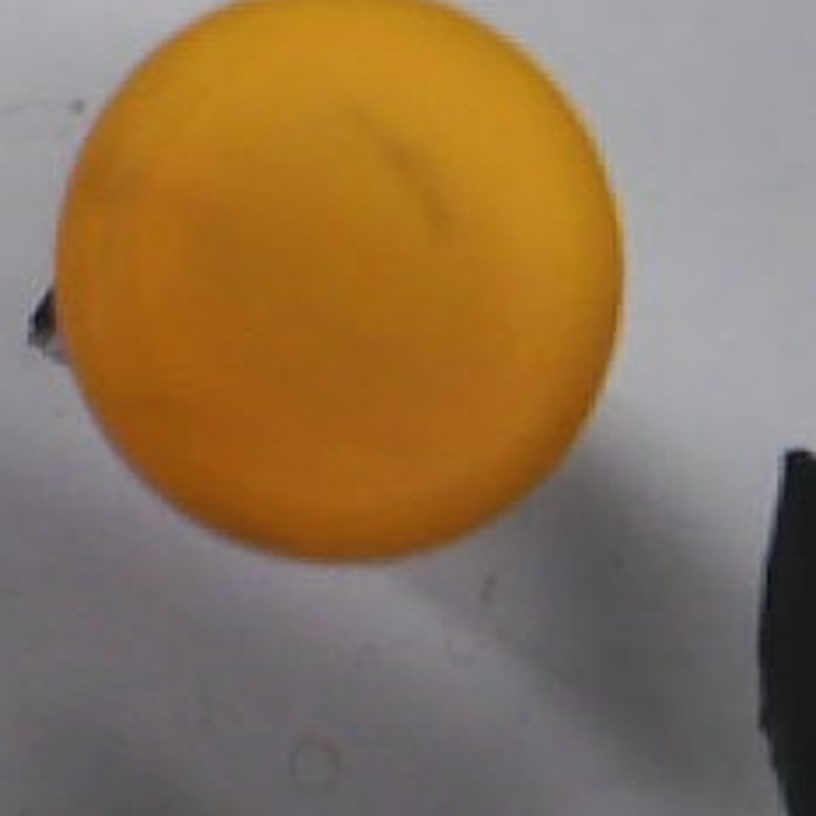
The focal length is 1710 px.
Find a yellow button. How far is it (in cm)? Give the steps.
Position in the image: (337, 278)
Opposite edges: (57, 271), (621, 271)
Span in the image = 621 − 57 = 564 px
True span ≈ 3.8 cm
Depth = focal length × true span ÷ span in the image = 1710 × 3.8 ÷ 564 = 11.5 cm
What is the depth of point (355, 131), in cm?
11.4
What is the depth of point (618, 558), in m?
0.185
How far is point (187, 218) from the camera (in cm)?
11.3
